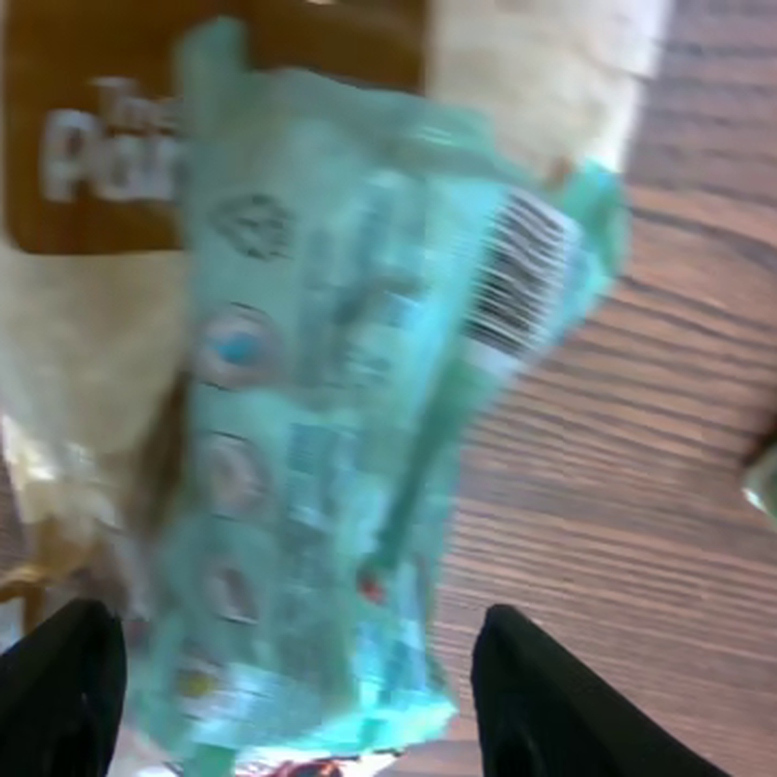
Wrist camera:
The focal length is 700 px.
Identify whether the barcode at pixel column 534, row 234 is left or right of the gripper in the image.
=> Right.
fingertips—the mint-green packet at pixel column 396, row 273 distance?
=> I'd put it at 5.4 centimetres.
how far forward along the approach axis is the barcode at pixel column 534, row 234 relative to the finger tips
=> Roughly 3.6 centimetres.
